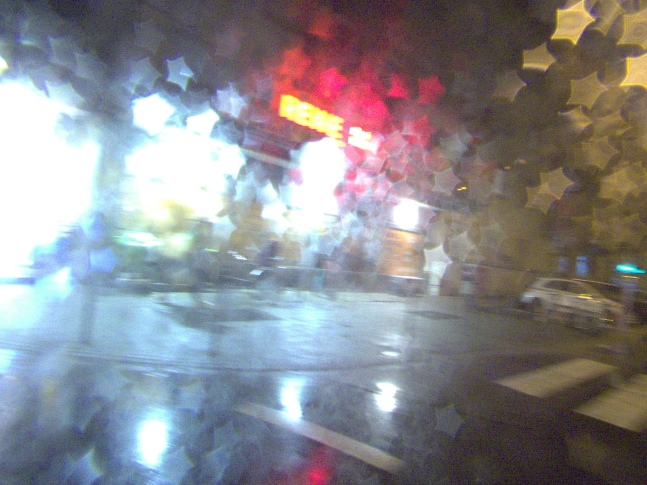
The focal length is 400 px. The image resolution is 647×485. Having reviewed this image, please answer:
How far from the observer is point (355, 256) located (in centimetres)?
1378

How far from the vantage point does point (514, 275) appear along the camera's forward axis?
2321 centimetres

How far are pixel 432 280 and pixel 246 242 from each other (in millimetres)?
9433

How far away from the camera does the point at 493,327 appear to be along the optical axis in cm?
1067

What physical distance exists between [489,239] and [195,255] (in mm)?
17041

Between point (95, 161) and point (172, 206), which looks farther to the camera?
point (172, 206)

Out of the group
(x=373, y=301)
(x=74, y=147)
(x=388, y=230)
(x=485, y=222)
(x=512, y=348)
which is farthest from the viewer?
(x=485, y=222)

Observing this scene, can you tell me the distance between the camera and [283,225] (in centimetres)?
1166

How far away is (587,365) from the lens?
763 centimetres

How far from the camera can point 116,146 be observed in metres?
8.47

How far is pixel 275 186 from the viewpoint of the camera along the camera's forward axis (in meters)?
11.4

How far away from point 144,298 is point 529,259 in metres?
23.2

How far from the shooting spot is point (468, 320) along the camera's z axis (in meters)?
11.4

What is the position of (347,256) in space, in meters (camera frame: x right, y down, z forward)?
(0.82, 0.46, 13.53)

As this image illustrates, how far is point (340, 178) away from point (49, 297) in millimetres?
7008

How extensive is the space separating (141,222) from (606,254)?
127 feet

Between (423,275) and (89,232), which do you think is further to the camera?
(423,275)

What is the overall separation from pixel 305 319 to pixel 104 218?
4688 mm

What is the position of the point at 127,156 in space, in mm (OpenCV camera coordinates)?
(-4209, -1780, 8655)

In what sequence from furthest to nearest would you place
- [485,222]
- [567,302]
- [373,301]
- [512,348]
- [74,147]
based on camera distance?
[485,222] > [567,302] > [373,301] > [74,147] > [512,348]

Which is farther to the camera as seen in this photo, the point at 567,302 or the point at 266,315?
the point at 567,302

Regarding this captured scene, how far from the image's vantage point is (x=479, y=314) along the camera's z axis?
1278cm

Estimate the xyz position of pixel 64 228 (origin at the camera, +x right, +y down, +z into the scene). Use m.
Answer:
(-5.63, -0.28, 8.71)
